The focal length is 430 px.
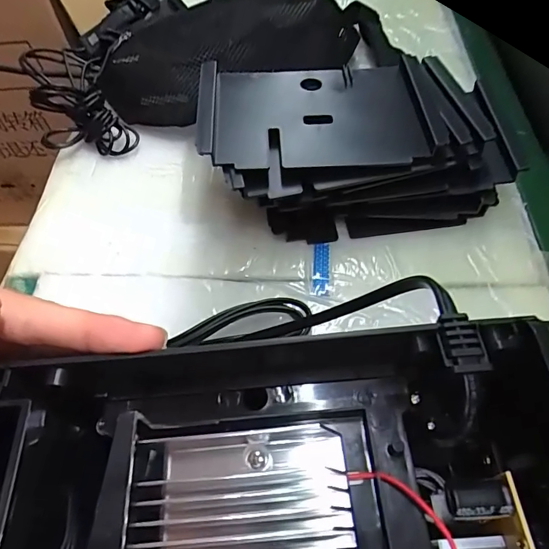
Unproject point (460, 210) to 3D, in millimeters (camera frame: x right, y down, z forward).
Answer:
(145, -50, 335)

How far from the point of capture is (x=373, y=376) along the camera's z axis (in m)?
0.182

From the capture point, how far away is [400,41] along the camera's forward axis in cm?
51.5

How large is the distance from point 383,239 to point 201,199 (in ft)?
0.540

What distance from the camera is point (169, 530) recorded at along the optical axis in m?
0.140

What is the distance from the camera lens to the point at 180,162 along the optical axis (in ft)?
1.361

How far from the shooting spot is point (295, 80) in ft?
1.234

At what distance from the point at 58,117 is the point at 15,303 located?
21.63 inches

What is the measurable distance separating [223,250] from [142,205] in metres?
0.099

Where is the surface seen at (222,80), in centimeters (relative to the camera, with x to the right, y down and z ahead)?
(-4.5, -16.9, 37.4)

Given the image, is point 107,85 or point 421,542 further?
point 107,85

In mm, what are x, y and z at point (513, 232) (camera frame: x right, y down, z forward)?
(193, -34, 346)

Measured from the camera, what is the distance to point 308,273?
34.0cm

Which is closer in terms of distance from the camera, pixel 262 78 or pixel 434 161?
pixel 434 161

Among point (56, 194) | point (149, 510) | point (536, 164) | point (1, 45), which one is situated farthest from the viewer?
point (1, 45)

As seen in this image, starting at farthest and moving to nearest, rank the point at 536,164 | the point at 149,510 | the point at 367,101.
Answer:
1. the point at 536,164
2. the point at 367,101
3. the point at 149,510

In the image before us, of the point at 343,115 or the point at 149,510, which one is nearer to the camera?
the point at 149,510

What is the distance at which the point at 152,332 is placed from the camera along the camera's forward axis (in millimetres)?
158

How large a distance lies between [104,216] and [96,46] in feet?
0.760

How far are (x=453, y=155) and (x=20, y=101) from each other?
574mm

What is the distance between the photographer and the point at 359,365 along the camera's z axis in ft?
0.593

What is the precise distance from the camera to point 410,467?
16.4 cm

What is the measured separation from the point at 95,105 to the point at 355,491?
41.7cm
